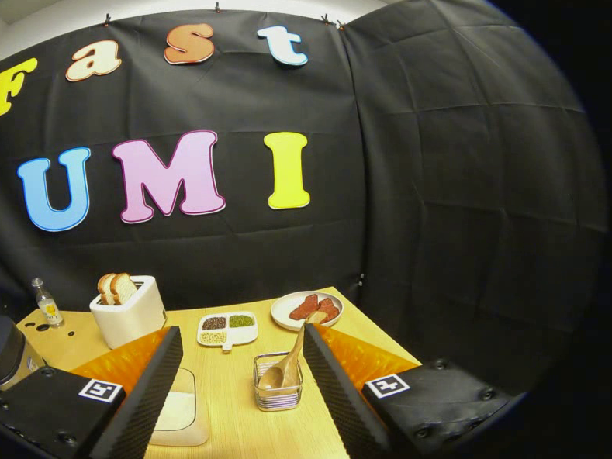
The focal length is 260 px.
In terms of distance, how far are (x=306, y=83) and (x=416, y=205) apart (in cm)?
69.5

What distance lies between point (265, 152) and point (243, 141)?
8.9 cm

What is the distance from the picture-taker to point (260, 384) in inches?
13.08

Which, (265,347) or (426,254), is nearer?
(265,347)

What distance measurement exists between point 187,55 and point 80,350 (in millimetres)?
1179

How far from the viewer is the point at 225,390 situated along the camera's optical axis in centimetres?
37.2

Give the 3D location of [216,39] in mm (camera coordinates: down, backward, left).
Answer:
(-865, -669, 286)

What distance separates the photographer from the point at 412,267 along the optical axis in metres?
0.916

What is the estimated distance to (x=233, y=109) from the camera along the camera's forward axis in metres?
0.757

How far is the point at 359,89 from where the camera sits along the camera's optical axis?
96.2 cm

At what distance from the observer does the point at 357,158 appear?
1.015 meters

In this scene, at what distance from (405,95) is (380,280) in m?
0.859

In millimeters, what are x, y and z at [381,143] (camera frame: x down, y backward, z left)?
(-389, -957, -333)

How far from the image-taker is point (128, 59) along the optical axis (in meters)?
0.522

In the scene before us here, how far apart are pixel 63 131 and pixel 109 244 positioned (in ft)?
1.637

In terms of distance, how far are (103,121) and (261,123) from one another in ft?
1.853

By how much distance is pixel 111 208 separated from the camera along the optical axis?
2.023ft

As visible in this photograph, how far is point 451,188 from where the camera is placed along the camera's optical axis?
765mm

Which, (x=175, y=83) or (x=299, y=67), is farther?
(x=299, y=67)

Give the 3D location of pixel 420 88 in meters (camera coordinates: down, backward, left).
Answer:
(-0.585, -0.749, -0.492)
